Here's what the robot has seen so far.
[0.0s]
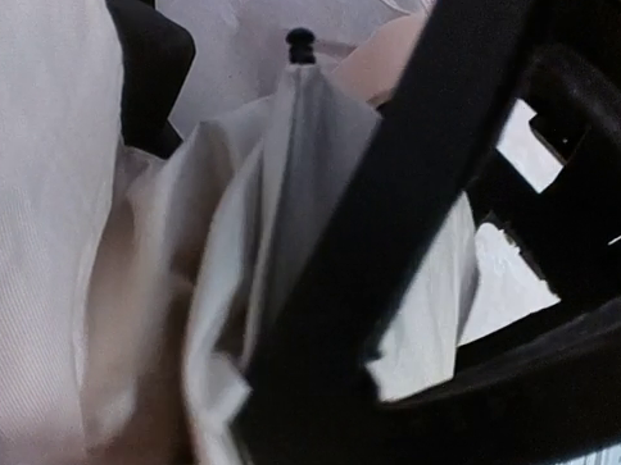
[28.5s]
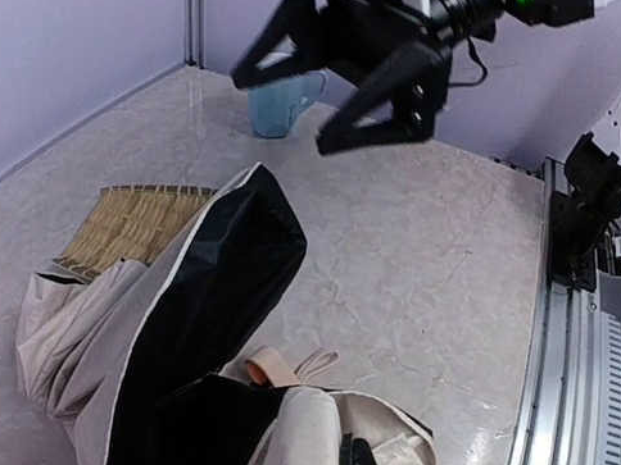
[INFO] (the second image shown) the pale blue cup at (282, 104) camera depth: 24.4 inches.
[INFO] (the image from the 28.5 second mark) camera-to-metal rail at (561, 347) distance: 16.7 inches.
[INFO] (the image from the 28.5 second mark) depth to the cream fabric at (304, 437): 3.3 inches.
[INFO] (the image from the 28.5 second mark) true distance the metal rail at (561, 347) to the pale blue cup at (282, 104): 18.7 inches.
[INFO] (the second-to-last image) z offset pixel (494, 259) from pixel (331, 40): 1.3 inches.
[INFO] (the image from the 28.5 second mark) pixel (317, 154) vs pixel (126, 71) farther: Pixel (126, 71).
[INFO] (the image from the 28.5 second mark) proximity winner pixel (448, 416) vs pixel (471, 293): Pixel (448, 416).
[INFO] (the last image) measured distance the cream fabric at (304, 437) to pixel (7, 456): 14.2 inches.
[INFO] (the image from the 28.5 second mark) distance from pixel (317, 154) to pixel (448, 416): 16.0 inches.
